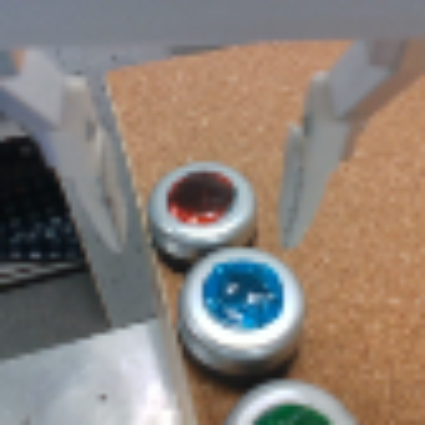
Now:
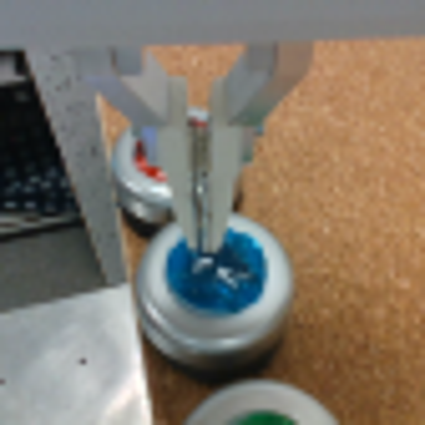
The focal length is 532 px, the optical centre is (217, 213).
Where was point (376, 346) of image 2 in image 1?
[375, 354]
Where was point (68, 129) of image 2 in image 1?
[74, 179]
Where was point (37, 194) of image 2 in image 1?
[41, 242]
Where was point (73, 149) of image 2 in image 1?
[79, 197]
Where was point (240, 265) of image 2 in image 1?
[262, 289]
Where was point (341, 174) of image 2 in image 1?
[337, 213]
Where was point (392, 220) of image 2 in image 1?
[381, 249]
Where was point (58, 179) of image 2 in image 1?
[61, 226]
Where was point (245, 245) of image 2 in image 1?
[265, 272]
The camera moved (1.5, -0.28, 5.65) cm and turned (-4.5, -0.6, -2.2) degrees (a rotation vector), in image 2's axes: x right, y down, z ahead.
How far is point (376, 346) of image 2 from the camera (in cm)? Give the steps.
In image 1: (375, 354)
Lens distortion: small
With the camera's turn undone = (375, 354) rotated by (4.5, 0.6, 2.2) degrees = (374, 316)
Disparity in y = 316 - 346 = -30 px
Pixels from centre = 316 - 213 = 103 px
Depth = (focal length × move down - pixels from centre × move ahead) / disparity = (532 × (-0.28) - 103 × 5.65) / (-30) = (-148.96 - 581.95) / (-30) = -730.91 / (-30) = 24.4 cm
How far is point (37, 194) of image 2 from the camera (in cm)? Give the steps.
In image 1: (41, 242)
Lens distortion: small
With the camera's turn undone = (41, 242) rotated by (4.5, 0.6, 2.2) degrees = (47, 194)
Disparity in x = 47 - 37 = 10 px
Pixels from centre = 47 - 217 = -170 px
Depth = (focal length × move right - pixels from centre × move ahead) / disparity = (532 × 1.5 - (-170) × 5.65) / 10 = (798 - (-960.5)) / 10 = 1758.5 / 10 = 175.8 cm
